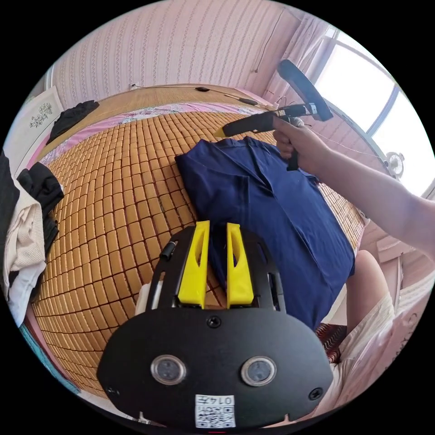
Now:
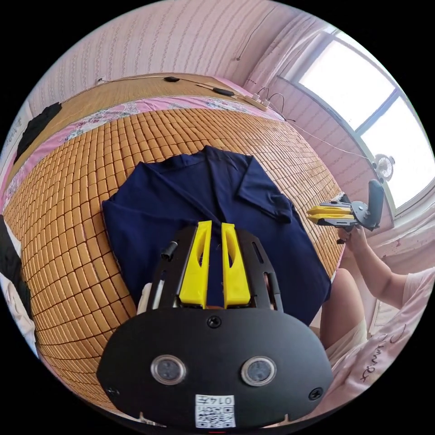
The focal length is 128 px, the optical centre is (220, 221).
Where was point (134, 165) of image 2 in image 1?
[195, 142]
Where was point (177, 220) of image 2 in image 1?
[234, 176]
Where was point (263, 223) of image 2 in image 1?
[294, 189]
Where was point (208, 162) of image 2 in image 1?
[249, 147]
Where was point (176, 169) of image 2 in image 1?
[228, 148]
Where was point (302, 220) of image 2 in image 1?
[323, 196]
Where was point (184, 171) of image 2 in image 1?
[234, 150]
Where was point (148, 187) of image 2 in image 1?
[210, 155]
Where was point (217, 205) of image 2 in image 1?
[260, 172]
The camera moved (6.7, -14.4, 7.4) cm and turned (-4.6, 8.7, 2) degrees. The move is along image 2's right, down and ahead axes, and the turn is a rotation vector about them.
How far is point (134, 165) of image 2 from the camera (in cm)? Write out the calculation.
Match in image 1: (195, 142)
Lens distortion: too large to triangulate
Depth ≈ 25.2 cm
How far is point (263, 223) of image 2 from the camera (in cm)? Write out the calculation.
Match in image 1: (294, 189)
Lens distortion: too large to triangulate
Depth ≈ 30.6 cm
